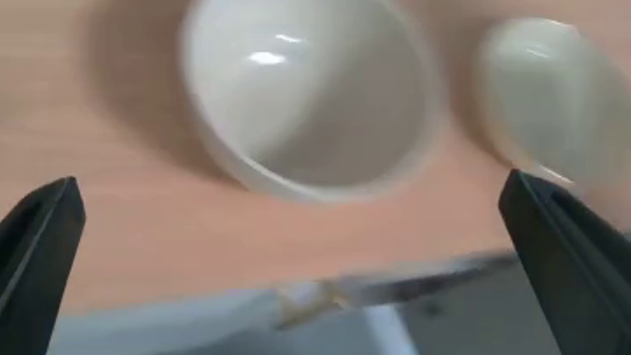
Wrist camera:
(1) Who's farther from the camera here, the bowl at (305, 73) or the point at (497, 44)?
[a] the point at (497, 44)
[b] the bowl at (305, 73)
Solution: a
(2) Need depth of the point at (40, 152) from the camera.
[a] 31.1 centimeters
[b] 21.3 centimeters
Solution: a
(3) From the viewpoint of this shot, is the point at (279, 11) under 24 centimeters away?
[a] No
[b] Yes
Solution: a
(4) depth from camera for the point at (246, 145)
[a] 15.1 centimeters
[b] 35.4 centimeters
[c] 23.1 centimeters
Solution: b
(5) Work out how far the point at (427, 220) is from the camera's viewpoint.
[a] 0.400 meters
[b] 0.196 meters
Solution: a
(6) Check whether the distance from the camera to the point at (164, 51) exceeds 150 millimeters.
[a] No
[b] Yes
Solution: b
